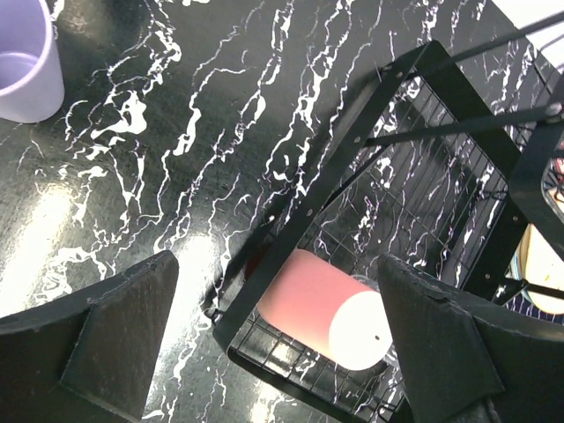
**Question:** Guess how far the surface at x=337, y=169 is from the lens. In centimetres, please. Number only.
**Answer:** 36.1

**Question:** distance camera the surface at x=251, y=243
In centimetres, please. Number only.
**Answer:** 37.8

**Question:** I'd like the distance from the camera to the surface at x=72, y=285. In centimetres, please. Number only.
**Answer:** 31.0

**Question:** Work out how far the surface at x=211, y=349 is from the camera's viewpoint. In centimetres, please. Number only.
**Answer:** 36.4

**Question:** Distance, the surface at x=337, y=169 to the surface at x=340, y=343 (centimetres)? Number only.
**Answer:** 18.2

